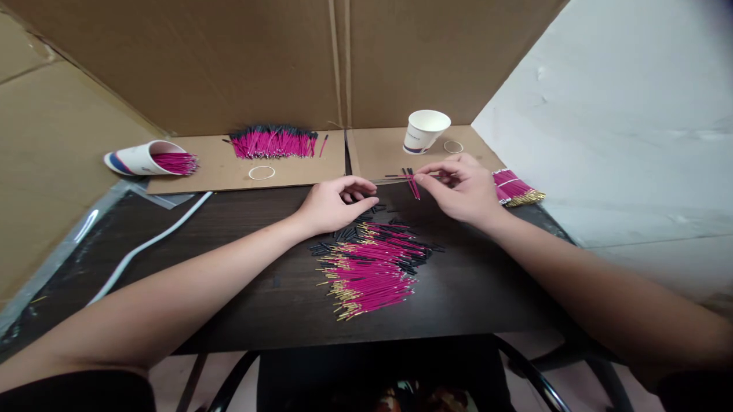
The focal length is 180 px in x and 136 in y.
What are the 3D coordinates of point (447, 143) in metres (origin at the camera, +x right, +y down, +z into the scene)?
(0.182, -0.187, 0.430)

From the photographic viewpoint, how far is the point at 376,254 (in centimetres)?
27.8

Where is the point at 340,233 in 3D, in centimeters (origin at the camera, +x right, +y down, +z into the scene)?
(-4.4, 6.0, 29.9)

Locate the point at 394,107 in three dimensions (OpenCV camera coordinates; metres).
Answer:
(0.058, -0.279, 0.400)

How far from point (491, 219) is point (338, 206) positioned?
7.91 inches

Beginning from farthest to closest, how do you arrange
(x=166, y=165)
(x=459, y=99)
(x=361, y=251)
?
(x=459, y=99) > (x=166, y=165) > (x=361, y=251)

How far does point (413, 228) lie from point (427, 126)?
0.775 feet

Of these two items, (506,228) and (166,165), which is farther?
(166,165)

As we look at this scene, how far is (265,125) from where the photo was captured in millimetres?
377

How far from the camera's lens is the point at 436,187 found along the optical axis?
0.855 ft

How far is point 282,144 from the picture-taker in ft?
1.207

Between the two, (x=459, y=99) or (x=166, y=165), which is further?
(x=459, y=99)

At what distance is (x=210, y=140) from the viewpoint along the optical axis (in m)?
0.385

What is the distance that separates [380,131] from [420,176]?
238 mm

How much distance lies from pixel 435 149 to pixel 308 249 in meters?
0.378

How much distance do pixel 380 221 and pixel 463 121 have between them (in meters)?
0.391

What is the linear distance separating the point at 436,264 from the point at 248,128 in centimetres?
49.6

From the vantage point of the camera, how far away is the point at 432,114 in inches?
13.30

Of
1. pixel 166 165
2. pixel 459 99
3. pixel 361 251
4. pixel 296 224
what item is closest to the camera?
pixel 296 224

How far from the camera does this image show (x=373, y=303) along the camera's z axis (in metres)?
0.240

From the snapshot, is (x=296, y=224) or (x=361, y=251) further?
(x=361, y=251)

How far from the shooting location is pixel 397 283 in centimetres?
25.7

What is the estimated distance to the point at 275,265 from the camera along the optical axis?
266 millimetres
